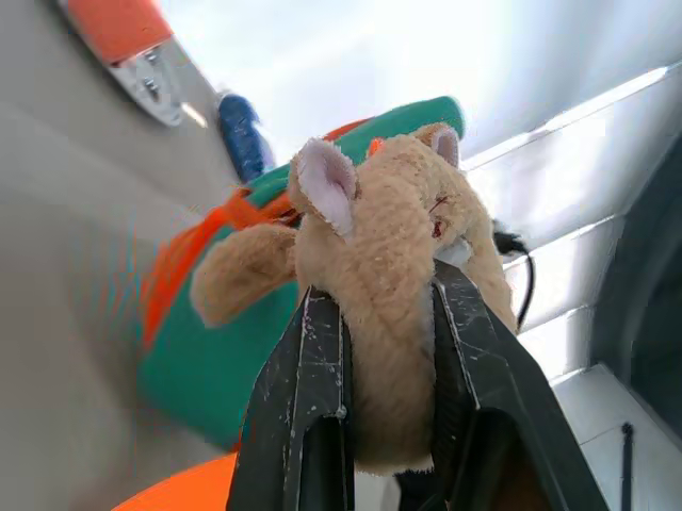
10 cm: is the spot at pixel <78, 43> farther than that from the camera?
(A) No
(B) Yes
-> B
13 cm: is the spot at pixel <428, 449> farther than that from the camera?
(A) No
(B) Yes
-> A
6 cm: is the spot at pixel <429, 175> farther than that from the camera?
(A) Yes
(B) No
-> A
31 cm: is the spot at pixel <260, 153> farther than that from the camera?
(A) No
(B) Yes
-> B
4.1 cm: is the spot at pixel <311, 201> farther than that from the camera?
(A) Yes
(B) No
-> A
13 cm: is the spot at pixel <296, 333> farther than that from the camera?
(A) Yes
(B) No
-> B
